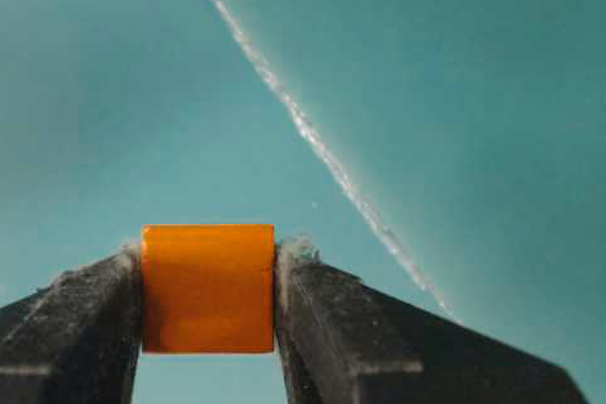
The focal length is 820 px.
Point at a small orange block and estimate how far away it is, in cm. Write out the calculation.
Location: (209, 288)
Opposite edges: (143, 289), (273, 289)
Apparent size = 273 - 143 = 130 px
True size: about 2.2 cm
Distance from the camera = focal length * true size / apparent size = 820 * 2.2 / 130 = 13.9 cm
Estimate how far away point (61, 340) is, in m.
0.10
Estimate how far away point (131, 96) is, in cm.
32.0
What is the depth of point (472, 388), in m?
0.09
